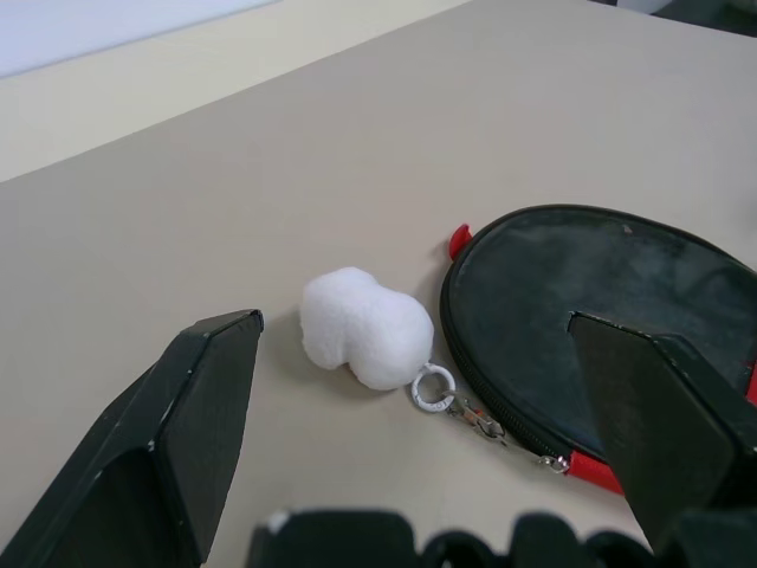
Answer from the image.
Query: Looking at the white fluffy pom-pom at x=361, y=324, how wide is it? Round it.
Result: About 4 cm.
Query: wondering how long the white fluffy pom-pom at x=361, y=324 is
Round it.
Result: About 6 cm.
